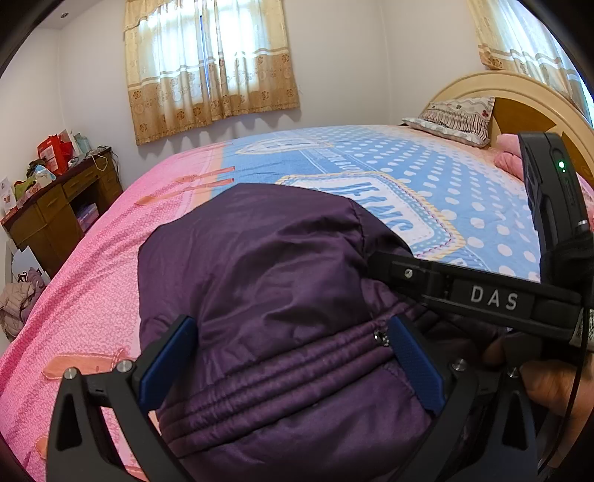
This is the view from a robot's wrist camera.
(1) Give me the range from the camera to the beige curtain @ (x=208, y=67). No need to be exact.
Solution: 1230 millimeters
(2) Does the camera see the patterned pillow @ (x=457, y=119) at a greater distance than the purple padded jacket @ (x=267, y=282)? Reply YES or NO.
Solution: YES
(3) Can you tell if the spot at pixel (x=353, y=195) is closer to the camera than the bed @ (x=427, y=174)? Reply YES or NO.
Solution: YES
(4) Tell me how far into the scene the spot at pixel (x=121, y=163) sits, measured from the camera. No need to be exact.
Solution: 1513 millimeters
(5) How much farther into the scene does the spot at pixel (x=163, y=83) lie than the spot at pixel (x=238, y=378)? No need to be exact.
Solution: 1114 millimeters
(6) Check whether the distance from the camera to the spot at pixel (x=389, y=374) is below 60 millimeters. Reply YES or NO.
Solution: NO
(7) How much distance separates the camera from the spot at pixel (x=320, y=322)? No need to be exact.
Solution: 111 millimeters
